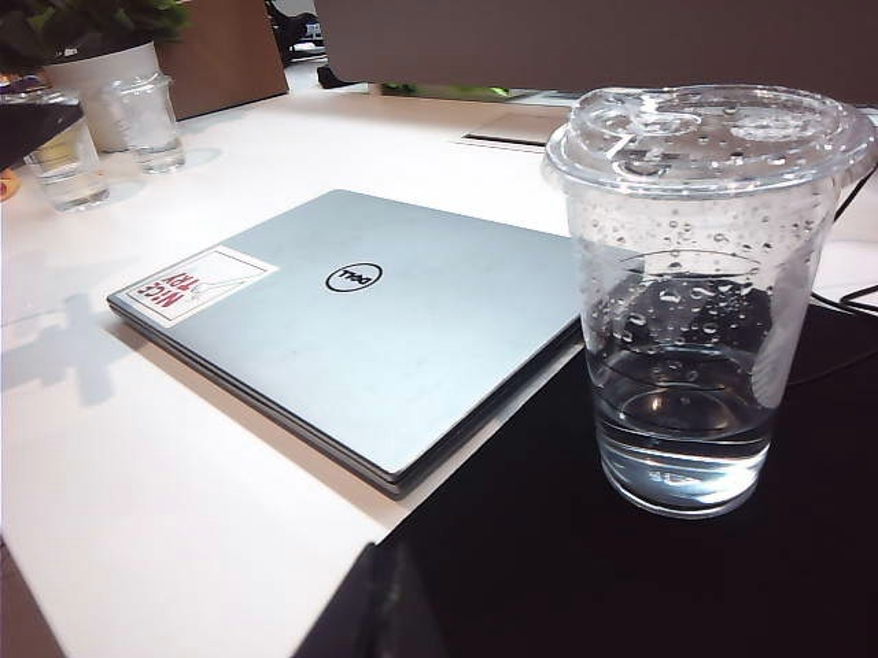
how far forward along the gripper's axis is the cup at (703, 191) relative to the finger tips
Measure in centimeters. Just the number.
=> 9.6
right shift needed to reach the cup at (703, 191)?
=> yes
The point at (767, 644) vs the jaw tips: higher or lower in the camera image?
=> lower
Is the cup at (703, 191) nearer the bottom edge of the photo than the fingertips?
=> no
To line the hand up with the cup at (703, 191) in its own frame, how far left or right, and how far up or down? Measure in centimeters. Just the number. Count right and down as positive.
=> [7.3, -2.7]
